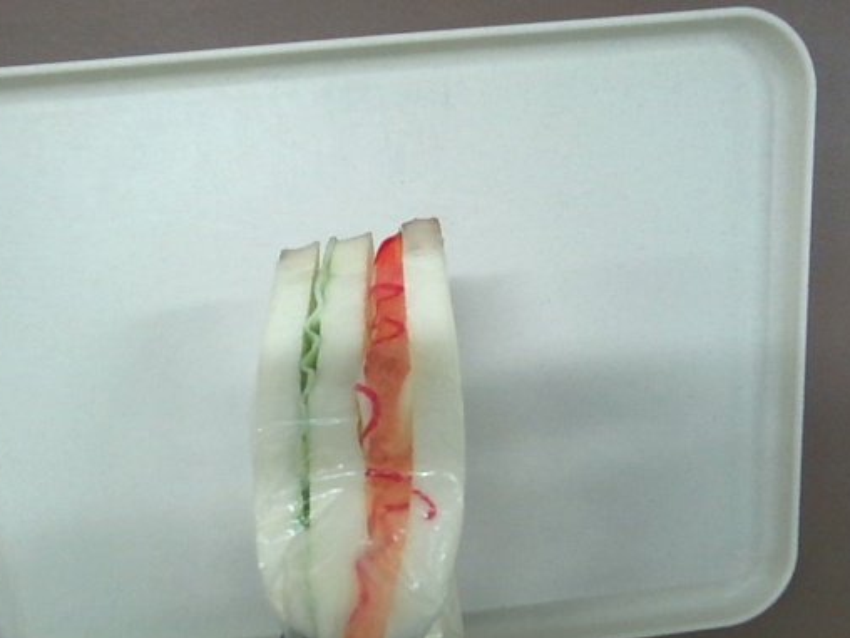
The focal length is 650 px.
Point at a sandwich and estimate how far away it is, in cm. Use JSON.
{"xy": [360, 486], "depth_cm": 13.0}
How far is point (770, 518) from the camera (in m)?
0.31
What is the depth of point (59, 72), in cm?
24.8
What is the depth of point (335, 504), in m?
0.13
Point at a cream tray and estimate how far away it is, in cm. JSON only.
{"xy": [656, 300], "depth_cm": 28.2}
